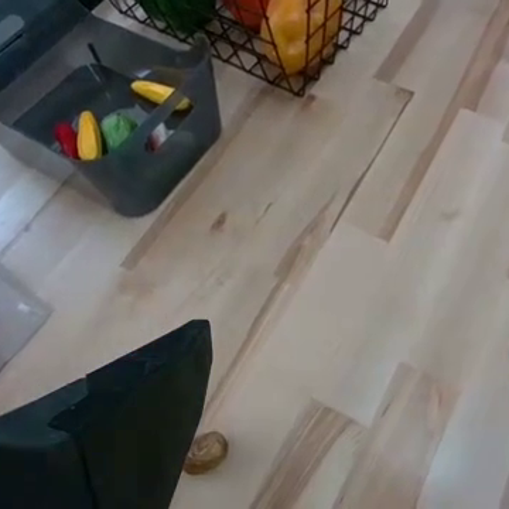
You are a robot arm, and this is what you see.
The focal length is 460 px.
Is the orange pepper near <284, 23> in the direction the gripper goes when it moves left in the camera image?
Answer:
Yes.
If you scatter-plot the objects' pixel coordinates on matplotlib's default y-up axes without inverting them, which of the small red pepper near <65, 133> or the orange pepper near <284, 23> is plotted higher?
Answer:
The small red pepper.
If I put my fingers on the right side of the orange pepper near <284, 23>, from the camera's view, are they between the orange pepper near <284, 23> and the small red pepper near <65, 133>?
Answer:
No.
